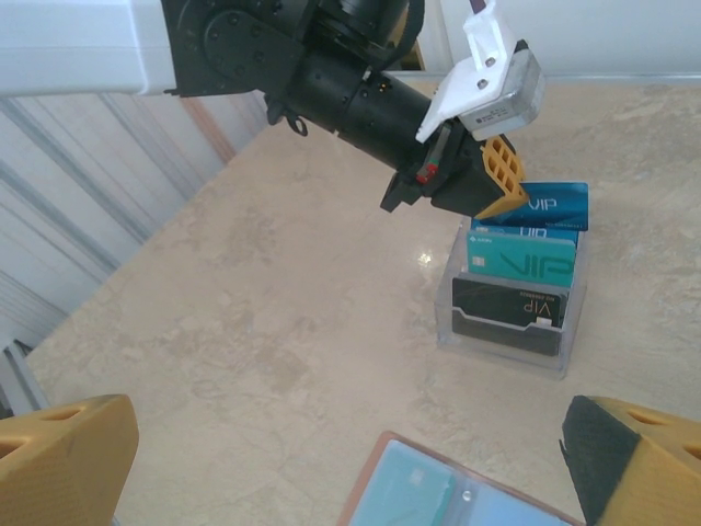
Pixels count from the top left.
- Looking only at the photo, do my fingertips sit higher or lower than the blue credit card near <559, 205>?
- The fingertips are lower in the photo.
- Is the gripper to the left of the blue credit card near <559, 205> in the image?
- Yes
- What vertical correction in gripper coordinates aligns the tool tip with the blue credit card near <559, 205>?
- It's 1.7 in down.
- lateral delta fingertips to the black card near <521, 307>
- Around 5.3 in to the right.
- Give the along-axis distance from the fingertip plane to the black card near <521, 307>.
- Around 8.7 in forward.
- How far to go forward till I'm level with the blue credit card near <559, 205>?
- About 10.2 in.
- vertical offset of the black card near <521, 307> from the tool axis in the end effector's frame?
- Shift 4.5 in down.
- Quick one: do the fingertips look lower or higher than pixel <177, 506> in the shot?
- In the shot, the fingertips appear higher than pixel <177, 506>.
